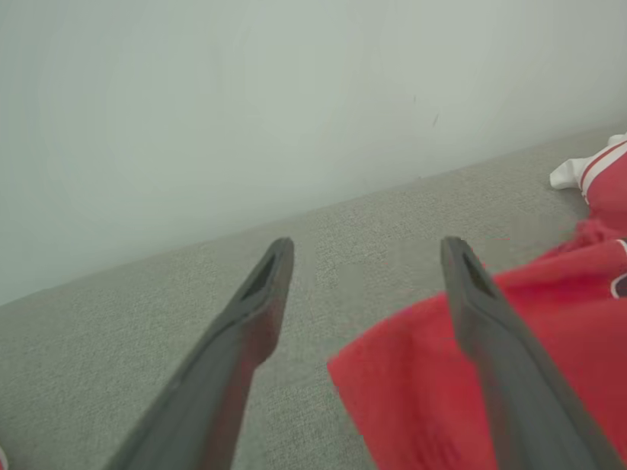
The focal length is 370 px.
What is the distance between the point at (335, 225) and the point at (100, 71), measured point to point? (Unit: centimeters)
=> I'd say 30.0 cm.
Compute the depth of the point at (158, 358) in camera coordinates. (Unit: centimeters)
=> The camera is 25.9 cm from the point at (158, 358).
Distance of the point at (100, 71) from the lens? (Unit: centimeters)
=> The depth is 41.2 cm.
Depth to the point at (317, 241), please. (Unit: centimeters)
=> 33.8 cm from the camera.
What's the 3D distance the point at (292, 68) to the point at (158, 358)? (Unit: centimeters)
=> About 34.5 cm, straight-line.
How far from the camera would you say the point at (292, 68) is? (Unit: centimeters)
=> I'd estimate 44.4 cm.
